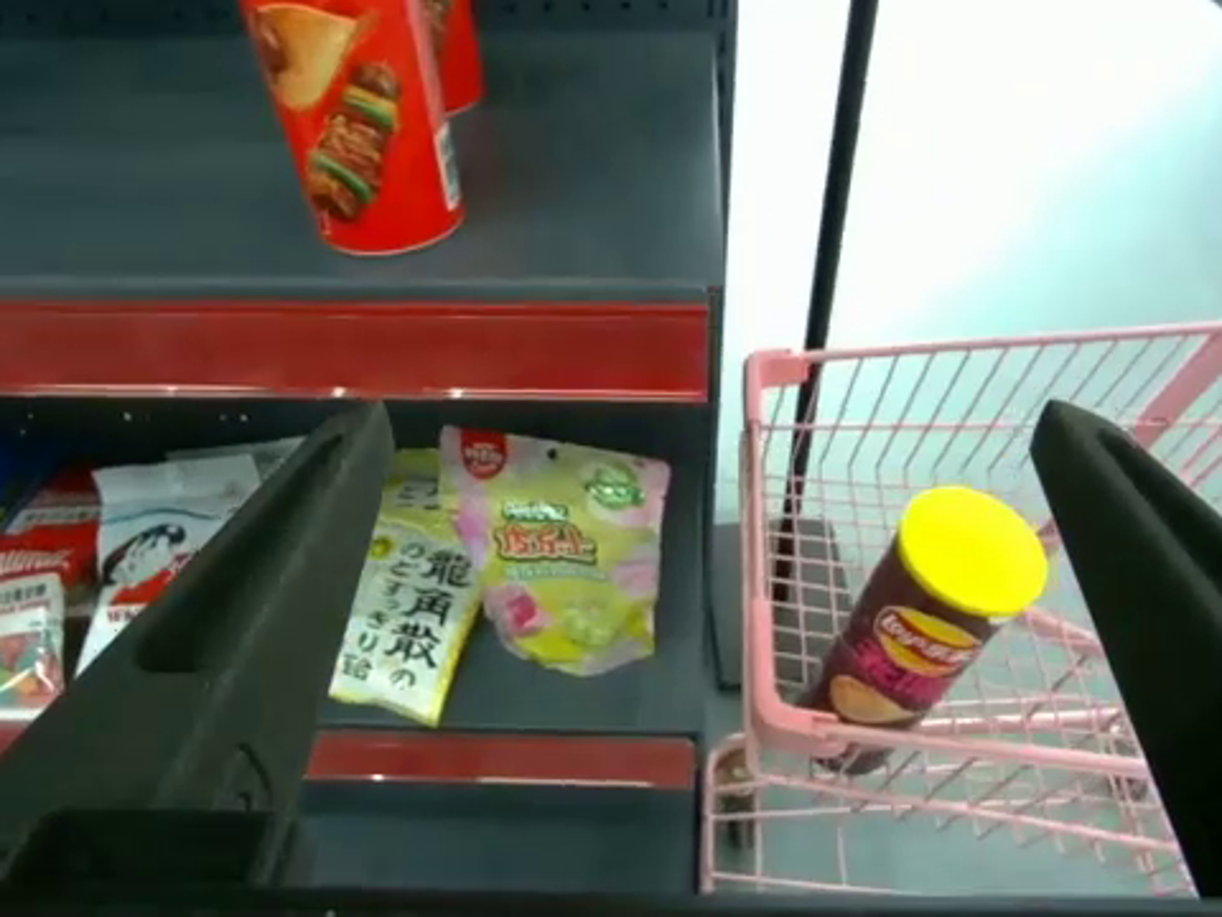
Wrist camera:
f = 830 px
**Question:** how wide would u say the yellow lid at pixel 971,548 is
**Answer:** roughly 7cm

